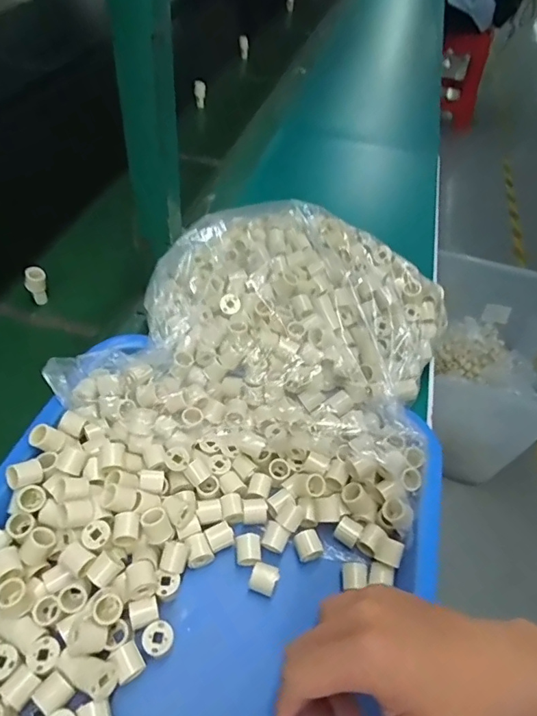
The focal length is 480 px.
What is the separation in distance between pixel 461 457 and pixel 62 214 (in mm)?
1015

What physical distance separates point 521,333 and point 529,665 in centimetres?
125.8

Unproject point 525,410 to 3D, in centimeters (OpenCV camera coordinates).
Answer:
(54.2, 11.0, 101.1)

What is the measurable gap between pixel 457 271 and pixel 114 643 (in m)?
1.334

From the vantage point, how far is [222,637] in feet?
1.129

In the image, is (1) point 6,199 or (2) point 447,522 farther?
(2) point 447,522

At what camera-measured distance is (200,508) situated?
383mm

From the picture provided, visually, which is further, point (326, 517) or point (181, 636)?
point (326, 517)

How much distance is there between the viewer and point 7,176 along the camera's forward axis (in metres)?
0.781

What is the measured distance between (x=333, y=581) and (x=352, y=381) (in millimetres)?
167

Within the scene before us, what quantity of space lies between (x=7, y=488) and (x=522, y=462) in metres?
1.790

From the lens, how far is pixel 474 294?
1.402m

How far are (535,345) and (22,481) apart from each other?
1360 mm

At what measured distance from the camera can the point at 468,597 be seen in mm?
1974

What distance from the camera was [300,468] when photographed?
41.9cm

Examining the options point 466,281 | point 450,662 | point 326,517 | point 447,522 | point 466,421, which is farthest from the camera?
point 447,522

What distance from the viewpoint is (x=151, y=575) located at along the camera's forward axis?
1.109 feet

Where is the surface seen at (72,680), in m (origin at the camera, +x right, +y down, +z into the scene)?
(-0.124, 0.204, 0.307)

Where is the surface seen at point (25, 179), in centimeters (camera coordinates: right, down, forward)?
(-39.5, -29.1, 79.5)

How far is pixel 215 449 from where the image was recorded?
424 millimetres

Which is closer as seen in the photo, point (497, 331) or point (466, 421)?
point (466, 421)

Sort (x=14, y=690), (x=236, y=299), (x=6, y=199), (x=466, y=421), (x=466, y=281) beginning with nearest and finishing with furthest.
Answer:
1. (x=14, y=690)
2. (x=236, y=299)
3. (x=6, y=199)
4. (x=466, y=421)
5. (x=466, y=281)

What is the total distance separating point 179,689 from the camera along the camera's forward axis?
1.050ft
